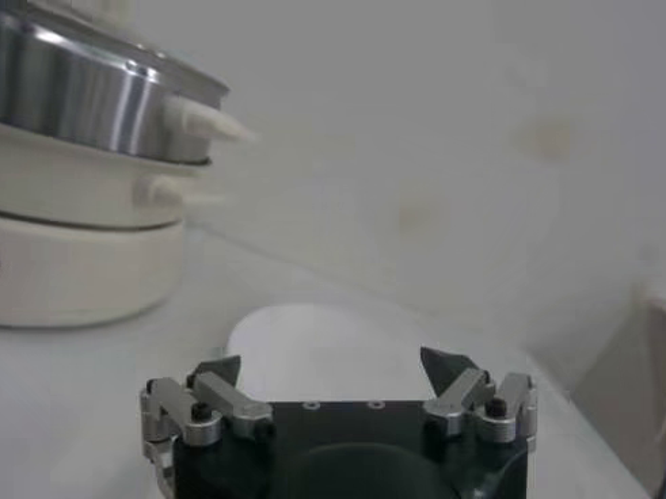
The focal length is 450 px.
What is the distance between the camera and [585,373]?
741mm

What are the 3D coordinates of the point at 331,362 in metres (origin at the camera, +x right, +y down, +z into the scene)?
(-0.002, 0.111, 0.442)

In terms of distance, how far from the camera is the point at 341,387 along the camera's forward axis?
1.340 feet

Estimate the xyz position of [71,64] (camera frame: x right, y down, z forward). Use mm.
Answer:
(-161, -113, 268)

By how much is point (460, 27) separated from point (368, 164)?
233 mm

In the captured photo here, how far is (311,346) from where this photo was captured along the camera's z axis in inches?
17.79

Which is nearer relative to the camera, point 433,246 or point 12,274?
point 12,274

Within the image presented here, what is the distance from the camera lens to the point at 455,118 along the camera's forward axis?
67.8cm

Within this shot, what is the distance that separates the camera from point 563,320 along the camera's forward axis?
2.388ft

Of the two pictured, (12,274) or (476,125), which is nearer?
(12,274)

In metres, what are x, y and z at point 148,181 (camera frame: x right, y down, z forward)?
(-0.137, -0.051, 0.327)

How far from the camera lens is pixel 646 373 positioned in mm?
736

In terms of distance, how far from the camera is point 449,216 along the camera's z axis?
2.313ft

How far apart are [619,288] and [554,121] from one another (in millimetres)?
279

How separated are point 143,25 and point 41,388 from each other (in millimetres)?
605

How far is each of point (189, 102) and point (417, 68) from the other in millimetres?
435

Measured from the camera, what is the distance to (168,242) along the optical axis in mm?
400

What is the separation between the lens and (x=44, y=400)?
272mm

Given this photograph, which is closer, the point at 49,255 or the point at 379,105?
the point at 49,255

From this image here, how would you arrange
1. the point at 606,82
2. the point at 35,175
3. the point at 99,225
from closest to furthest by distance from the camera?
the point at 35,175 → the point at 99,225 → the point at 606,82

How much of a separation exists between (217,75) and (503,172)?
1.509ft

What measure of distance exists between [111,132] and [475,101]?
1.763 ft

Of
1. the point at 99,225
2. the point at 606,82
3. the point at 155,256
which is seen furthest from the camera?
the point at 606,82
